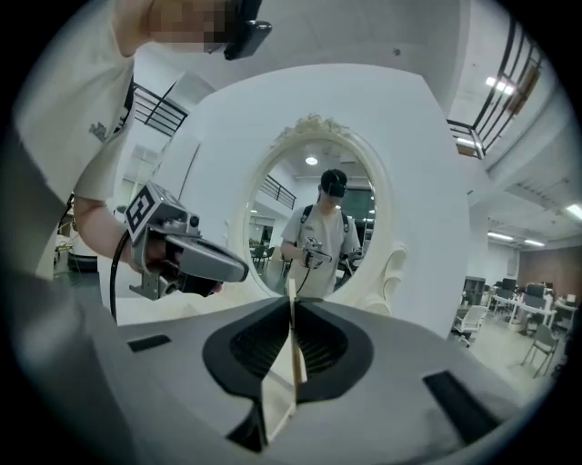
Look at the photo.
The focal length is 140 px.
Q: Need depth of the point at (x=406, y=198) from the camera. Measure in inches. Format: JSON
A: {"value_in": 10.7}
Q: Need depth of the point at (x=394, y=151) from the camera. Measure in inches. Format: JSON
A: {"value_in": 11.7}
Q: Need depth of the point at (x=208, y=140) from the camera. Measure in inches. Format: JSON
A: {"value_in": 37.4}
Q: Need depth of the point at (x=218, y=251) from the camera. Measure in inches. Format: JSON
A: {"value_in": 7.3}
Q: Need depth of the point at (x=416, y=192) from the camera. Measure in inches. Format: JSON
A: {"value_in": 10.4}
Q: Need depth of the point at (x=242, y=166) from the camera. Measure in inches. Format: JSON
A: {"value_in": 23.6}
